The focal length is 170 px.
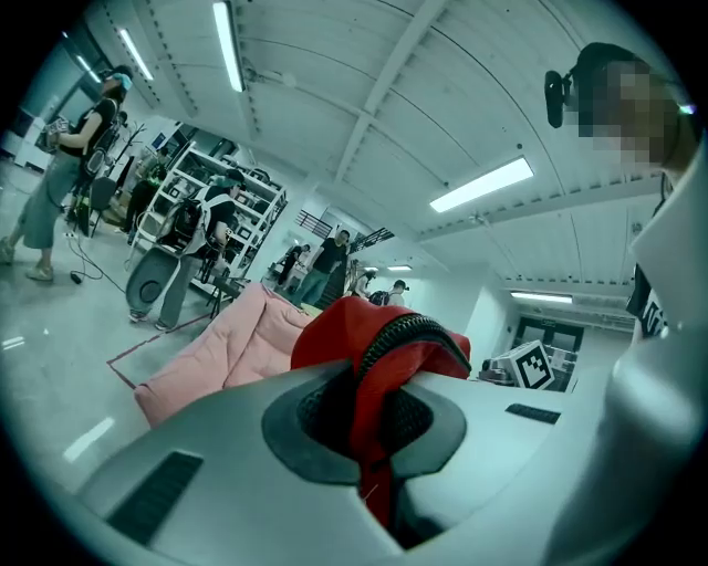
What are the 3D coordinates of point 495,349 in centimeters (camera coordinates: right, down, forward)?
(353.1, 172.2, 334.3)

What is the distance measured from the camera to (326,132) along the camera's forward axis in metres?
1.931

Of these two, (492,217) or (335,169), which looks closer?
(492,217)

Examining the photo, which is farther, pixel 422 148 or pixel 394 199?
pixel 394 199

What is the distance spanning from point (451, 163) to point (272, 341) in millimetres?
2443

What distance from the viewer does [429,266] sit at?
4.566 meters

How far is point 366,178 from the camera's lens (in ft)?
8.597

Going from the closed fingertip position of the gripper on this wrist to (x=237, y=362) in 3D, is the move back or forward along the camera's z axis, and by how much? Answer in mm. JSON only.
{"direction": "forward", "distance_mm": 491}

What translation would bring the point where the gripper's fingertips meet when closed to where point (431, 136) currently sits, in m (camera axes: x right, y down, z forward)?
(0.826, -1.643, 1.277)

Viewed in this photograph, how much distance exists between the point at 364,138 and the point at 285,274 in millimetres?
4034

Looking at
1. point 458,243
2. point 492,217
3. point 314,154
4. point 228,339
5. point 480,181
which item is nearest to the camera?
point 228,339

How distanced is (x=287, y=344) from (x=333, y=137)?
2733 millimetres

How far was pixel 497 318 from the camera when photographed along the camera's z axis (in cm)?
324.2

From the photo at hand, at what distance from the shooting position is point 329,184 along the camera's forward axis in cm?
283.9

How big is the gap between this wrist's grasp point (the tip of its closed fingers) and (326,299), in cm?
535.4

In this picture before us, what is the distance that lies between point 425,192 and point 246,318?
273.6 centimetres

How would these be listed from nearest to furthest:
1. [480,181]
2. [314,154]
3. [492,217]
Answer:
[480,181], [492,217], [314,154]

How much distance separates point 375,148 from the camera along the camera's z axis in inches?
75.86

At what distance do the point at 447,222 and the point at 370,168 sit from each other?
161.7cm

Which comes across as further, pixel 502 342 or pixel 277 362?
pixel 502 342

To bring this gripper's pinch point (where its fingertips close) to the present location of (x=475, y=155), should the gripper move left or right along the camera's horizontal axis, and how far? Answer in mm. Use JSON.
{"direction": "right", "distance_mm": 1279}

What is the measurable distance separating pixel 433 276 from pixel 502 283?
1757 millimetres

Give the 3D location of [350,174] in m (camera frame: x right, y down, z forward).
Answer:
(-0.093, -1.934, 2.691)

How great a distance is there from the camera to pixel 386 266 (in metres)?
5.426

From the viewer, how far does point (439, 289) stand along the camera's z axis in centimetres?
389.7

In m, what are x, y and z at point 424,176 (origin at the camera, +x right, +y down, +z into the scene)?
(0.953, -1.468, 2.001)

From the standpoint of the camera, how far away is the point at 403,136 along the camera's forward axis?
156.1 cm
